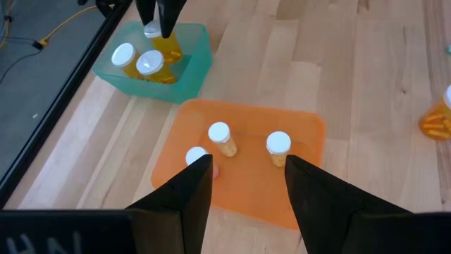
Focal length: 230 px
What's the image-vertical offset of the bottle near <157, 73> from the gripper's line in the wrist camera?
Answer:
1.5 cm up
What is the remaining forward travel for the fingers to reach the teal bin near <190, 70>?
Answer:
26.9 cm
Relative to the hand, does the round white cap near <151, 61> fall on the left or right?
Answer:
Left
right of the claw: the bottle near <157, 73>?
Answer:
No
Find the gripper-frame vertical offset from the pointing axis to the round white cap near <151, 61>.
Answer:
3.4 cm up
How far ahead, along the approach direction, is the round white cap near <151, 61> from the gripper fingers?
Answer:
28.6 cm
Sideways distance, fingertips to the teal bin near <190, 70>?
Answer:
6.9 cm to the left
